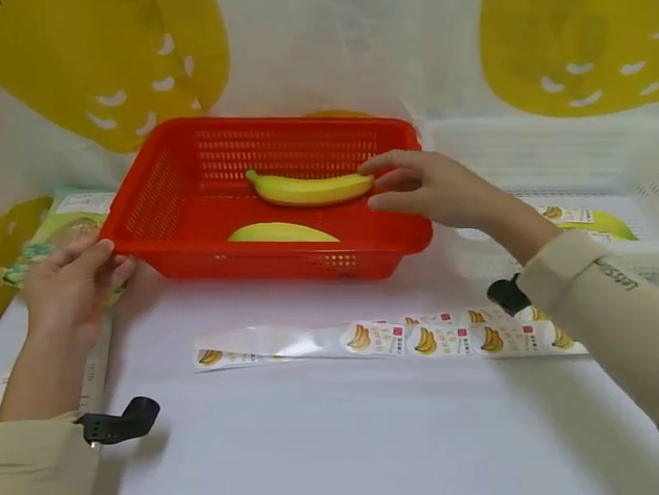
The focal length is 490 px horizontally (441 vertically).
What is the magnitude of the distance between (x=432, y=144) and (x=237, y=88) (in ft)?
0.881

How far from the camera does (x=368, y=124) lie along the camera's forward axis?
64.1 centimetres

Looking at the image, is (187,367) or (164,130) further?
(164,130)

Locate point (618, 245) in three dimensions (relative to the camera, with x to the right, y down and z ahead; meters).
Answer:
(0.346, -0.002, 0.575)

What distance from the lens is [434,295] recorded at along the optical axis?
561mm

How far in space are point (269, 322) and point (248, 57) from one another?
354 mm

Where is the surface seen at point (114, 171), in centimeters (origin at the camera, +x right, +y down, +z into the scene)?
(-29.8, -11.8, 68.4)

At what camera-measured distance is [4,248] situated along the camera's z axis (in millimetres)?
620

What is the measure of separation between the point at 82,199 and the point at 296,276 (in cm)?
31.4

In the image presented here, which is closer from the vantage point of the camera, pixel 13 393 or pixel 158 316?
pixel 13 393

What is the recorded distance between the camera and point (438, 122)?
0.647 meters

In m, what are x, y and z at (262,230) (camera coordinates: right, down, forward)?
(-0.082, -0.024, 0.602)

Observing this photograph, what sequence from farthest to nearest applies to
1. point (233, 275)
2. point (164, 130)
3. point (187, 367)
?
point (164, 130) > point (233, 275) > point (187, 367)

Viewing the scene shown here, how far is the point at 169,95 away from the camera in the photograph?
0.637m

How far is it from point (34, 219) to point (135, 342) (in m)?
0.282

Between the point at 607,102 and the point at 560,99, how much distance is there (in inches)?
2.48

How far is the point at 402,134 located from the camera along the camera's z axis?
62.4cm

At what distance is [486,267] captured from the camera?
0.576 m

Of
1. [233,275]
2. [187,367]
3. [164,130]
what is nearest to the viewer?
[187,367]

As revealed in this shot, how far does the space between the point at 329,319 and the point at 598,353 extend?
0.283m

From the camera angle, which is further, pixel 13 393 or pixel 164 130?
pixel 164 130

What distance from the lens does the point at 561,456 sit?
0.417 m

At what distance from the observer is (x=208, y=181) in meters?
0.713
